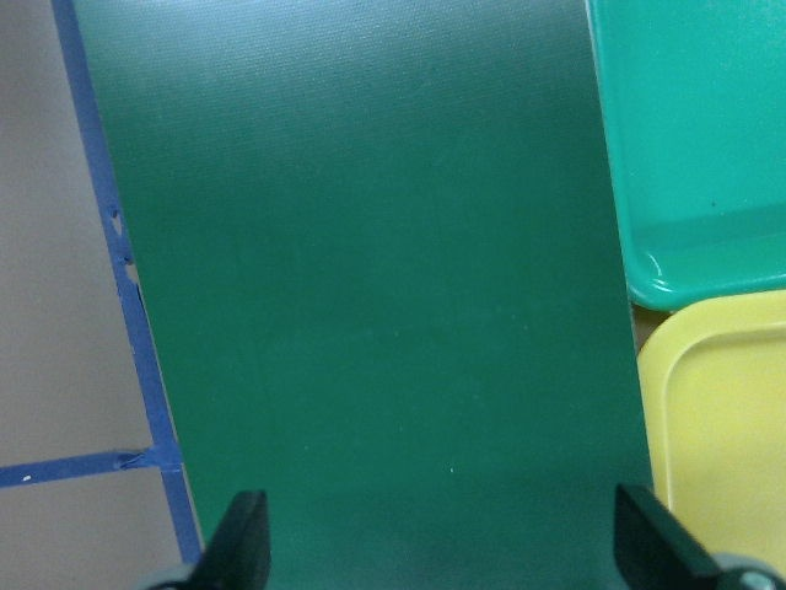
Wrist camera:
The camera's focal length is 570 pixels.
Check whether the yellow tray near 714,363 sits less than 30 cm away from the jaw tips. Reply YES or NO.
YES
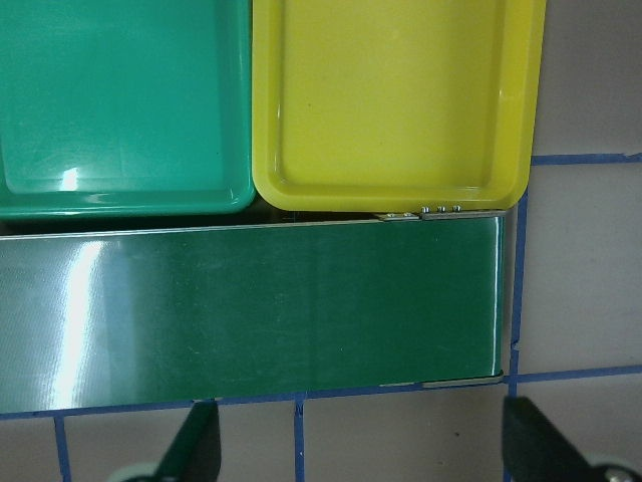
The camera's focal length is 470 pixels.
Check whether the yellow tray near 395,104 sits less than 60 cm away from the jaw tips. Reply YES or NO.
YES
